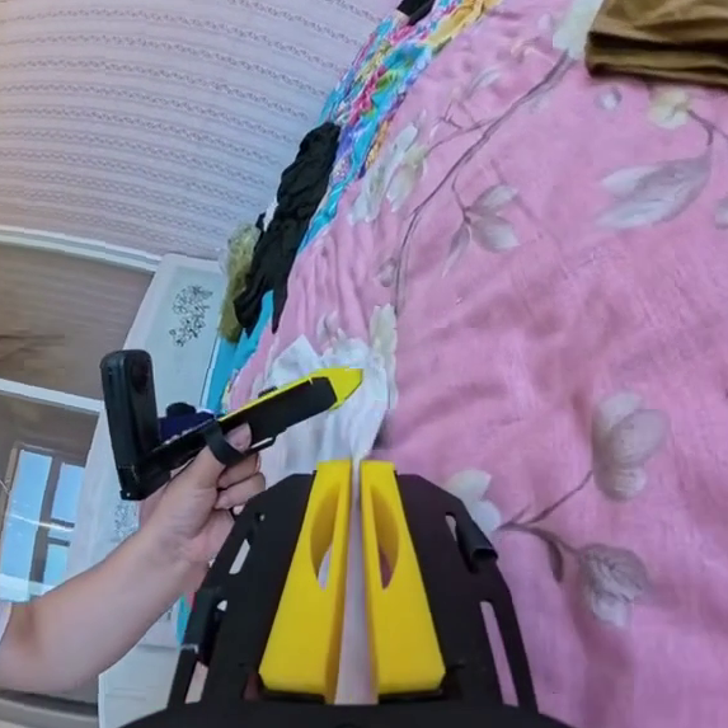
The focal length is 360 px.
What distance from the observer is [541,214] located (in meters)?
0.15

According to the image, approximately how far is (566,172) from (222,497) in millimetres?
274

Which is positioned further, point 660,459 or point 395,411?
point 395,411

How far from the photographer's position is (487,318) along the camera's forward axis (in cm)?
16.8

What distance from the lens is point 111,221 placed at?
1.51 meters

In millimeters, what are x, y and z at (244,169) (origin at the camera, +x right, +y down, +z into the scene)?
(-491, -862, 1424)

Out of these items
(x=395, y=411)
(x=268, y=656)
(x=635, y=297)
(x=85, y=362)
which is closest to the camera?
(x=268, y=656)

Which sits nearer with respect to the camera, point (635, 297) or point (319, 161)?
point (635, 297)

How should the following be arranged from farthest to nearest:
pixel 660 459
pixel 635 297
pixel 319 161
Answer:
pixel 319 161 → pixel 635 297 → pixel 660 459

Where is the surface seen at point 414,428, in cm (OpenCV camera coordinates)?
(2.7, 3.3, 18.6)

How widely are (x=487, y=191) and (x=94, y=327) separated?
1.88 meters

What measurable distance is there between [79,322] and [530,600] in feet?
6.57

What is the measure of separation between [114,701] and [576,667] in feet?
5.30

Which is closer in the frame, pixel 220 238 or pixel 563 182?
pixel 563 182

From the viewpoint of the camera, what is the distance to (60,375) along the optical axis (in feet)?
4.20

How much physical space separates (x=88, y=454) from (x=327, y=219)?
1.36 m

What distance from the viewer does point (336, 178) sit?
0.59m

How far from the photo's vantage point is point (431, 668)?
4.7 centimetres

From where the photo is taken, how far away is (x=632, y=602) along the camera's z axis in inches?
2.53

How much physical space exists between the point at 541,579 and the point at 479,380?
0.294ft

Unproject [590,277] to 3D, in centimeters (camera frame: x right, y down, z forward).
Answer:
(8.5, -3.7, 12.2)

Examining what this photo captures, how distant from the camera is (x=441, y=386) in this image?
180 mm

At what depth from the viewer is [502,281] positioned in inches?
6.56
